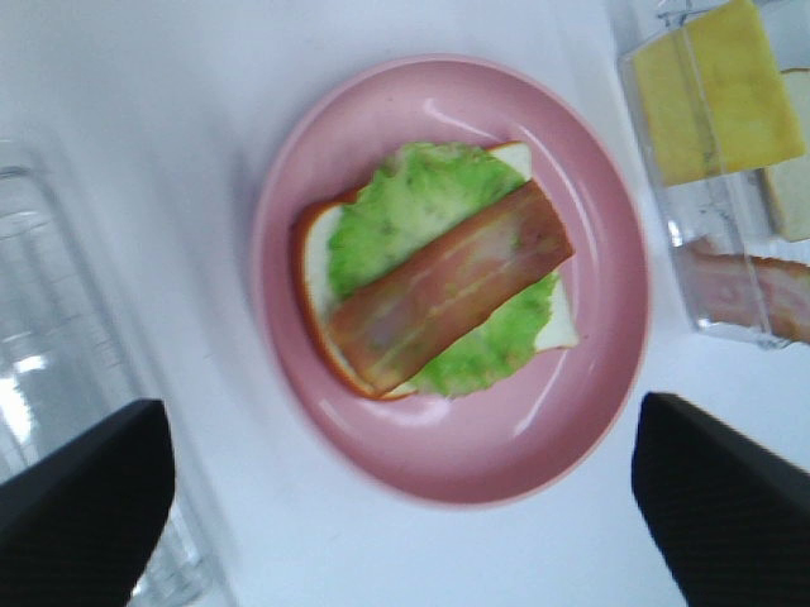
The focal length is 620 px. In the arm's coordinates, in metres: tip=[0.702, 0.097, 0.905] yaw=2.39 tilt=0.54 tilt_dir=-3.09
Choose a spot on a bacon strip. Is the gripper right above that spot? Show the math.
Bacon strip: at (398, 321)
Going straight down, the gripper lands at: (248, 350)
Error right in the image ≈ 0.058 m
Error up in the image ≈ 0.014 m
Image right, in the arm's axes = (cos(yaw), sin(yaw)) = (cos(2.39), sin(2.39)) = (-0.731, 0.683)
Image up, in the arm's axes = (-sin(yaw), cos(yaw)) = (-0.683, -0.731)
Move = error right × image right + error up × image up = 0.058 × (-0.731, 0.683) + 0.014 × (-0.683, -0.731) = (-0.052, 0.029) m
New position = tip + move = (0.702, 0.097) + (-0.052, 0.029) = (0.650, 0.126) m
Length of the move = √((-0.052)² + 0.029²) = 0.060 m
Lined up (within 0.02 m)? 0.060 ≥ 0.02, so no
